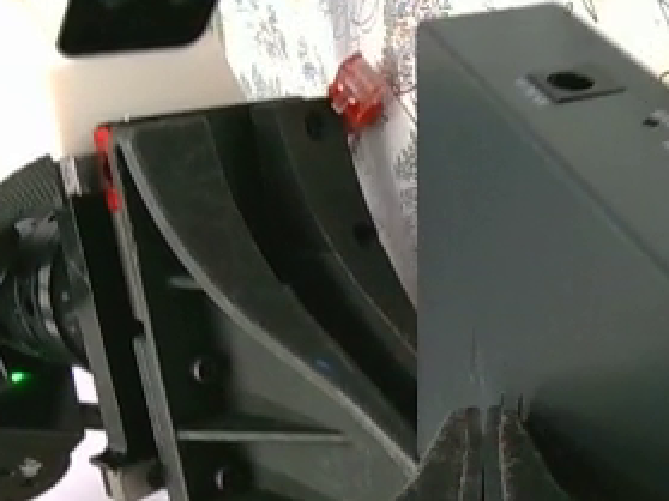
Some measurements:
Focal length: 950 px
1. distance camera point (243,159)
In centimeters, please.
25.2 cm
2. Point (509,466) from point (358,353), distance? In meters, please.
0.117 m
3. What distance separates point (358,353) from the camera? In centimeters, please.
22.7 cm
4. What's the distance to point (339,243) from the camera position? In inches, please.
9.6 in
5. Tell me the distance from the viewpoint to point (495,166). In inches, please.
5.2 in
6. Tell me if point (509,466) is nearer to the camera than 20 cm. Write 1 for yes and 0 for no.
1
